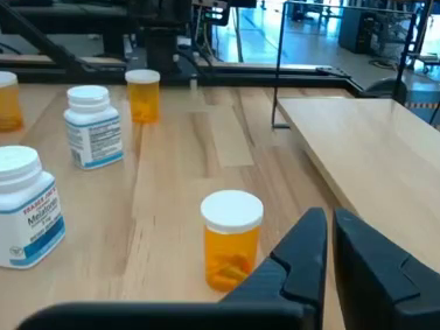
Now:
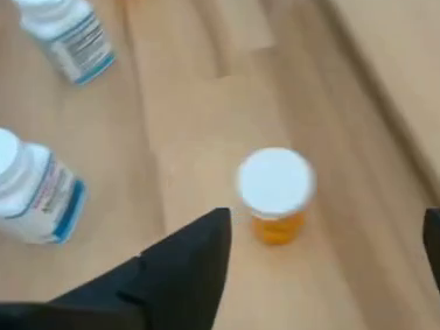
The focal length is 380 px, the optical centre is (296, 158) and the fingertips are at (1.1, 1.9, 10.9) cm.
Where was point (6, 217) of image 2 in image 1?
out of view
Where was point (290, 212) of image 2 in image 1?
[239, 227]
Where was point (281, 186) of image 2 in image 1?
[236, 210]
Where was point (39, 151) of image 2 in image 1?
[47, 176]
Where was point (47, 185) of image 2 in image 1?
[41, 201]
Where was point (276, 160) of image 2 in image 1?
[236, 196]
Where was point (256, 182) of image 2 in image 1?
[216, 206]
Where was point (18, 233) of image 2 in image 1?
out of view
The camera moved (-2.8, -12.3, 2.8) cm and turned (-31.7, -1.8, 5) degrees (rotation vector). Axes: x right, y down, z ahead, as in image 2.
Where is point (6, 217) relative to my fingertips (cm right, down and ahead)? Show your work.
Same point in image 1: out of view, so can't triangulate
Depth by eye: about 21.8 cm
Right of the camera: about -16.9 cm
Down from the camera: about 3.4 cm
Offset = (right, down, depth) - fingertips = (-16.9, 3.4, 21.8) - (1.1, 1.9, 10.9) = (-18.0, 1.5, 10.9) cm
Between the fingers? no
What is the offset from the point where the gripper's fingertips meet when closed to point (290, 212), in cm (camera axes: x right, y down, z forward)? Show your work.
Same point in image 1: (239, 227)
Lens distortion: small
Corrected for the turn = (239, 227) rotated by (31.7, 1.8, -5) degrees = (246, 14)
Parallax in y = 14 - 212 = -198 px
Pixels from centre = 14 - 158 = -144 px
Depth = (focal length * move down - pixels from centre * move ahead) / parallax = (380 * (-12.3) - (-144) * 2.8) / (-198) = (-4674 - (-403.2)) / (-198) = -4270.8 / (-198) = 21.6 cm
Right of the camera = (x - centre x) * depth / focal length = (290 - 296) * 21.6 / 380 = -0.3 cm
Down from the camera = (y - centre y) * depth / focal length = (212 - 158) * 21.6 / 380 = 3.1 cm
Offset = (right, down, depth) - fingertips = (-0.3, 3.1, 21.6) - (1.1, 1.9, 10.9) = (-1.4, 1.2, 10.7) cm
Between the fingers? no
